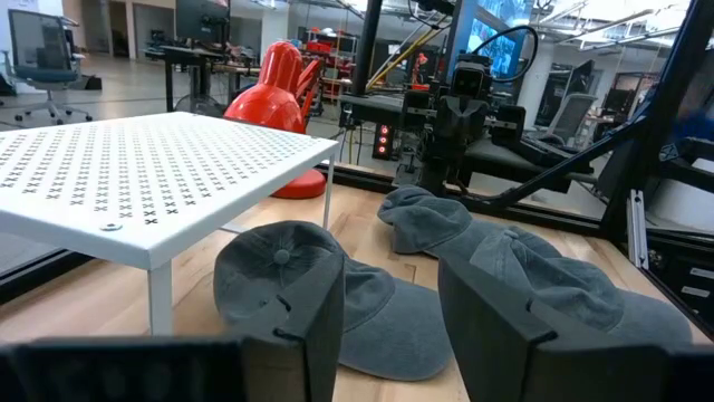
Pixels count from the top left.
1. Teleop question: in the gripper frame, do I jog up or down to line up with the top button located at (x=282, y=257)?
down
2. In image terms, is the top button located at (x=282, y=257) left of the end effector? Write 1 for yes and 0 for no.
1
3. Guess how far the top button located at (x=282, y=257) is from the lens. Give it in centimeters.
40.6
